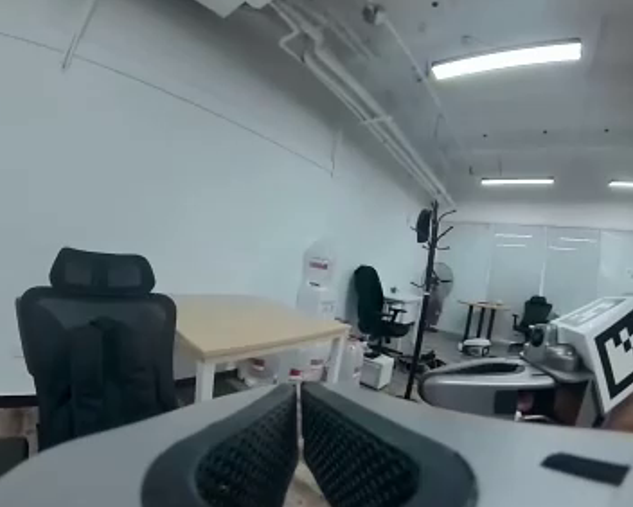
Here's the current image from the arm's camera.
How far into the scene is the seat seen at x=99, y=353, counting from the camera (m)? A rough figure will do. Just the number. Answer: 0.5
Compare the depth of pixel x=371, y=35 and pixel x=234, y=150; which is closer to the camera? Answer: pixel x=234, y=150
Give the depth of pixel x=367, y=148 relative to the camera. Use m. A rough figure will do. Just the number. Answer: 3.6
